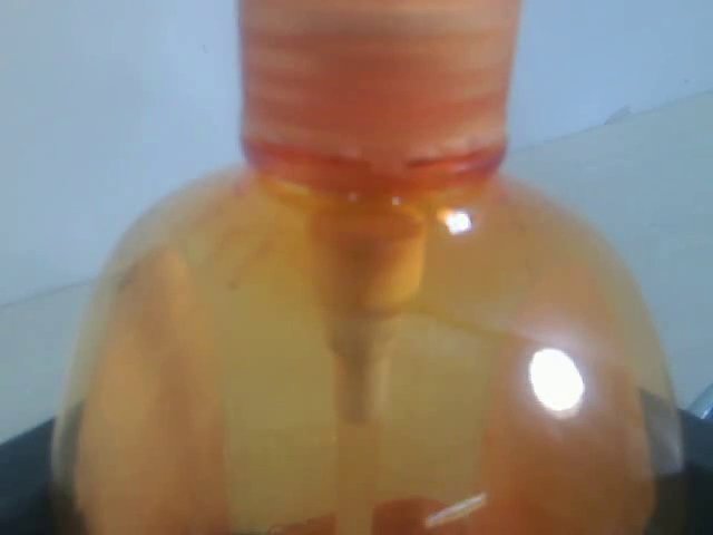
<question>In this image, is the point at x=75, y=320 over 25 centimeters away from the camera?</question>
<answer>Yes</answer>
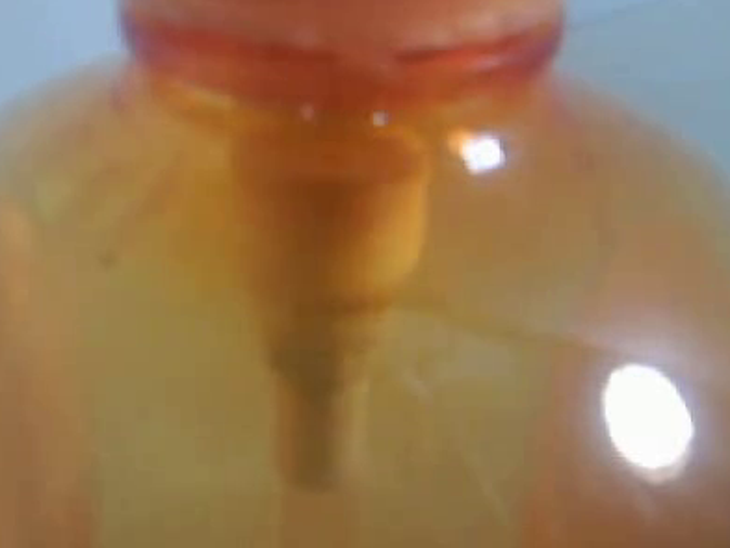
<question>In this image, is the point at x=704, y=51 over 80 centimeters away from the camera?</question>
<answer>No</answer>
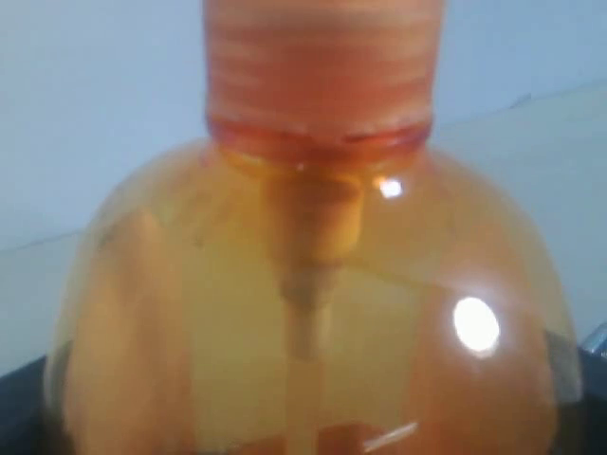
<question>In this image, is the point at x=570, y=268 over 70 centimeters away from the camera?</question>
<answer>No</answer>
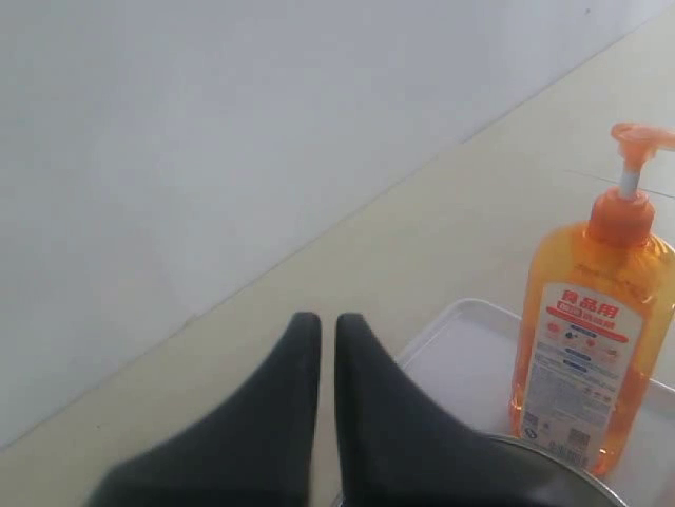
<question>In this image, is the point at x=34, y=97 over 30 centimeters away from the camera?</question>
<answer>Yes</answer>
